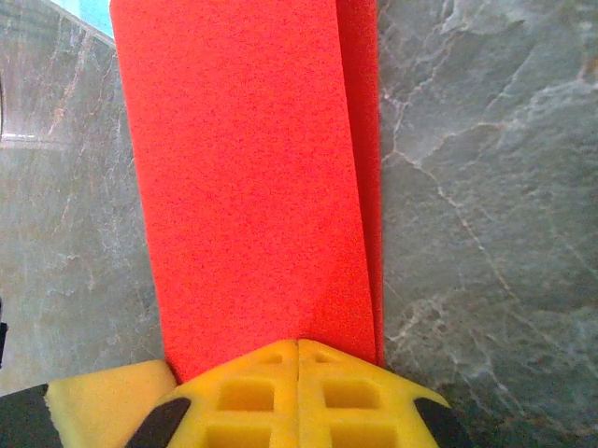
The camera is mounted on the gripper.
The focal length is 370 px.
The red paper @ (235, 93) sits 6.9cm from the gripper's fingertips.
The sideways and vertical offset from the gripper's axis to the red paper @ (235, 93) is 1.7cm left and 6.1cm up.
